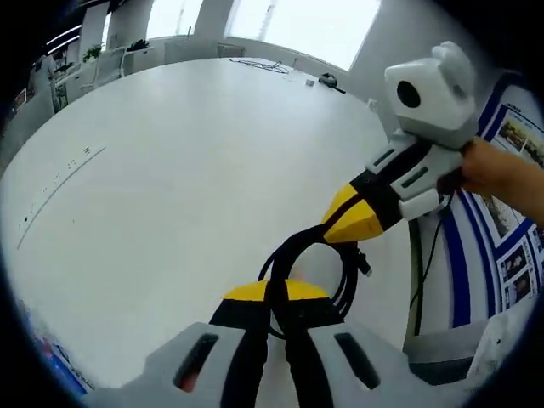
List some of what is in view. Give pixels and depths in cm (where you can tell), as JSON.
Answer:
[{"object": "thin wire", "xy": [259, 64]}, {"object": "white table", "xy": [170, 170], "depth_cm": 21.1}, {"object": "coiled black cable", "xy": [347, 285]}]

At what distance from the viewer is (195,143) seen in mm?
259

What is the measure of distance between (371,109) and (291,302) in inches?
57.80

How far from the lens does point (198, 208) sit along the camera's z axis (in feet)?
0.63

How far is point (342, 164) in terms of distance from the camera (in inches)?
13.84

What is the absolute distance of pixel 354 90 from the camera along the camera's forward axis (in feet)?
5.12

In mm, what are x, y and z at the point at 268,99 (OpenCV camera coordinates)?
(-28, -312, 480)

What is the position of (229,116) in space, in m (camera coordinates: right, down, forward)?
(-0.103, -0.182, 0.343)

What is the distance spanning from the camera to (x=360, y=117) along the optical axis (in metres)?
0.72

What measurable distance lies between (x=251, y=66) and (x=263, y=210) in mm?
1037

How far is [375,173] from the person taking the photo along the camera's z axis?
13.5 cm

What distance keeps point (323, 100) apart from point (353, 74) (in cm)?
135.3

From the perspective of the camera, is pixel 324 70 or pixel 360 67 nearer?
pixel 360 67

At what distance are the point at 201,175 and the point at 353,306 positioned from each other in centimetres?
25.1

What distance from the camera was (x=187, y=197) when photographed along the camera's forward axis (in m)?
0.20

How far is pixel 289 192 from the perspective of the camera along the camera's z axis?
251 millimetres

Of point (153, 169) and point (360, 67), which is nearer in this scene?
point (153, 169)

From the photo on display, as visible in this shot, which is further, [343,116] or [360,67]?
[360,67]
